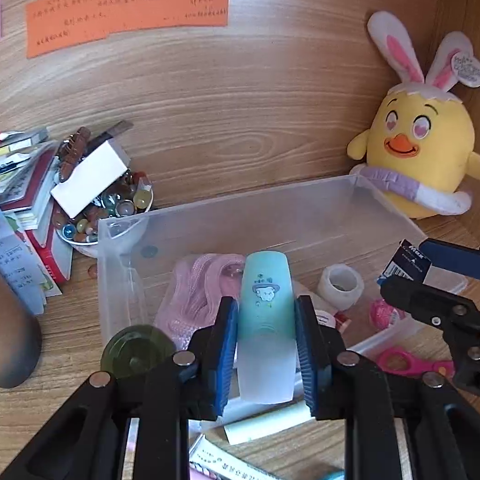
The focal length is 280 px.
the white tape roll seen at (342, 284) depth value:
24.4 cm
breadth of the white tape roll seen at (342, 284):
3.9 cm
